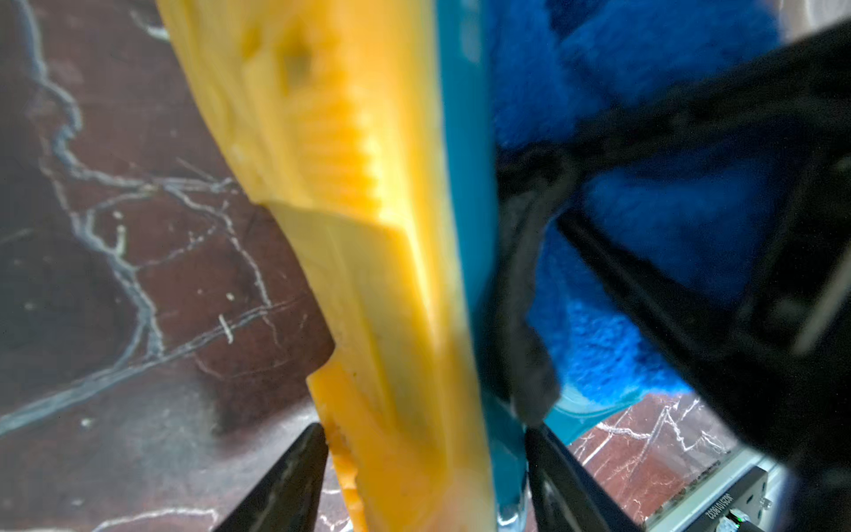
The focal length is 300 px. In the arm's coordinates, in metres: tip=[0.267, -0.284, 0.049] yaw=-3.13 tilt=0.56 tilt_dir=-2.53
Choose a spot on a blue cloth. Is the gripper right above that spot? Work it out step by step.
Blue cloth: pixel (580, 56)
Where the gripper would land: (387, 381)
Error right in the image ≈ 0.024 m
Error up in the image ≈ 0.097 m
Image right, in the arm's axes = (cos(yaw), sin(yaw)) = (cos(-3.13), sin(-3.13)) = (-1.000, -0.012)
Image up, in the arm's axes = (-sin(yaw), cos(yaw)) = (0.012, -1.000)
Move = error right × image right + error up × image up = 0.024 × (-1.000, -0.012) + 0.097 × (0.012, -1.000) = (-0.023, -0.097) m
New position = tip + move = (0.267, -0.284) + (-0.023, -0.097) = (0.244, -0.381) m
Distance to move = √((-0.023)² + (-0.097)²) = 0.100 m
Lined up (within 0.02 m)? 0.100 ≥ 0.02, so no
